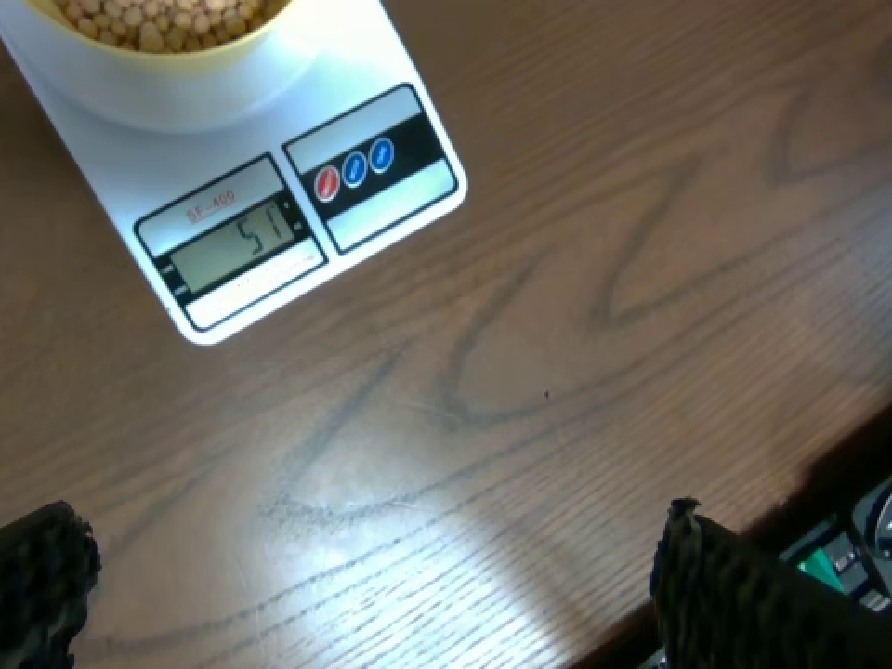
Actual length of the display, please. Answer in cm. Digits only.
5.2
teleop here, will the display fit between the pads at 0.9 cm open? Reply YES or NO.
NO
